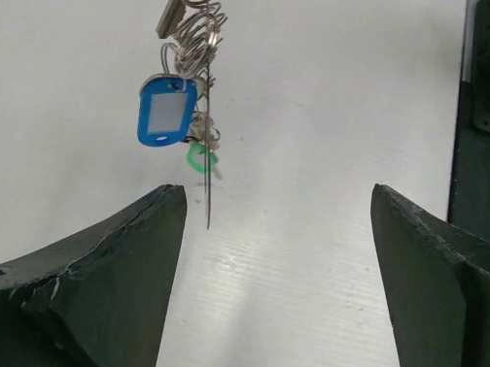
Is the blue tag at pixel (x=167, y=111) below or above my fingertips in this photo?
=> above
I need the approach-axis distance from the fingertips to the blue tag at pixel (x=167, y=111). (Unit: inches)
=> 1.6 in
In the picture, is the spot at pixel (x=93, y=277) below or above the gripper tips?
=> below
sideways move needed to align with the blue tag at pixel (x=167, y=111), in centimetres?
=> 4.6 cm to the left
